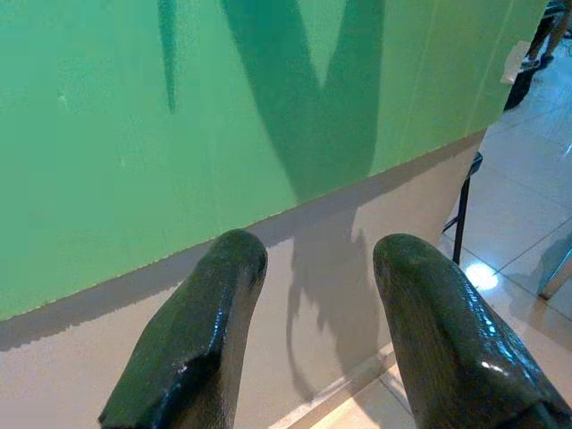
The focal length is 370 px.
### How far back from the lens is pixel (47, 264)? A rough figure will do.
21 cm

### How far back from the lens is pixel (370, 40)? A rough figure will do.
25 cm

### How far back from the lens is pixel (312, 42)? A rough figure will do.
23 cm

### How far back from the lens is pixel (364, 132)? A rough figure will do.
30 cm

### How far back from the lens is pixel (223, 349)? A rough figure will do.
6 cm

### How far back from the lens is pixel (239, 186)? A rough figure will do.
26 cm

### Distance from pixel (223, 349) to pixel (312, 42)? A rough figure will do.
21 cm

### Is pixel (410, 102) at less than 70 cm from the camera? Write 1 for yes and 0 for no.
1

